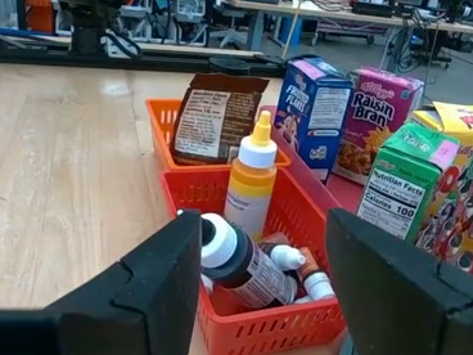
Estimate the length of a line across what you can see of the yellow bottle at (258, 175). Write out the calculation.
Actual size ≈ 3.3 cm
Opposite edges: (232, 169), (274, 179)
Size in pixels = √((274 - 232)² + (179 - 169)²) = 43 px
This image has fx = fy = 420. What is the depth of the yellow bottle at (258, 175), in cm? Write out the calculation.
Distance = focal length · actual size / size in pixels = 420 · 3.3 / 43 = 32.2 cm
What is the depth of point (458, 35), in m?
3.780
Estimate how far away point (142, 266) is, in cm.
7.2
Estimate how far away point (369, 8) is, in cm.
263.4
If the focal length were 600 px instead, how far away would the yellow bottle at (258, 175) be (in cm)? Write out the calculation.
Distance = focal length · actual size / size in pixels = 600 · 3.3 / 43 = 46.0 cm
